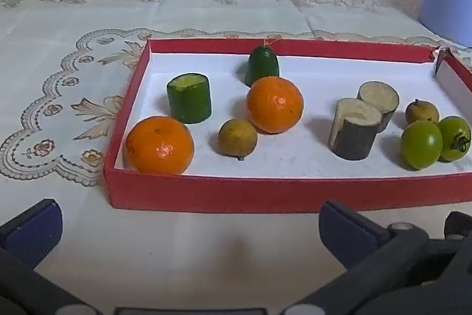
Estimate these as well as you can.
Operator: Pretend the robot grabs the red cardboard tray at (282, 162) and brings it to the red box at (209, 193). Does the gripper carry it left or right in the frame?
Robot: Left.
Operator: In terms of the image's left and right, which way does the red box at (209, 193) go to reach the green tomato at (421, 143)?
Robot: Right.
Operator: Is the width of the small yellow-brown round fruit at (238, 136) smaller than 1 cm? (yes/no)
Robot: No.
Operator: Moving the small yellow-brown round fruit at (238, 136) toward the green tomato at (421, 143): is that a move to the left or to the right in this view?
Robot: Right.
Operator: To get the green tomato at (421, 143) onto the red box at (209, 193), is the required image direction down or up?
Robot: Down.
